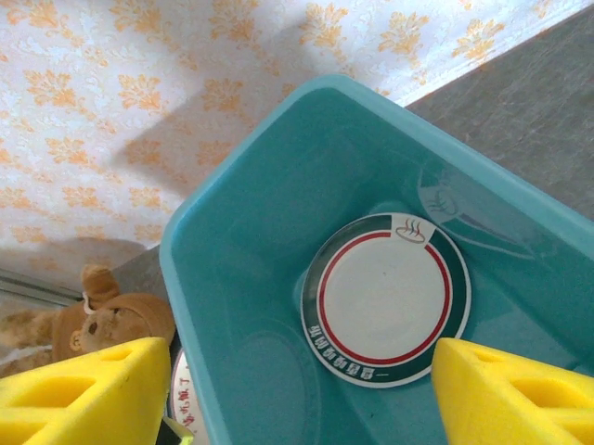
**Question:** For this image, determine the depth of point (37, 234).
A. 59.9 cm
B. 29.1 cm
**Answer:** A.

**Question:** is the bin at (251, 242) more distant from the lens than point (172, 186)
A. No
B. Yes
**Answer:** A.

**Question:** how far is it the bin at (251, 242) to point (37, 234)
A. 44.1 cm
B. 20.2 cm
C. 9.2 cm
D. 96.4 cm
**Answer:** A.

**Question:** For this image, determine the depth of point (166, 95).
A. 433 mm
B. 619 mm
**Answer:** A.

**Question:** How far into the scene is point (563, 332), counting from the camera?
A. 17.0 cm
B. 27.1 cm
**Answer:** B.

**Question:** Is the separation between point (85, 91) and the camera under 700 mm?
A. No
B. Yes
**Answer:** B.

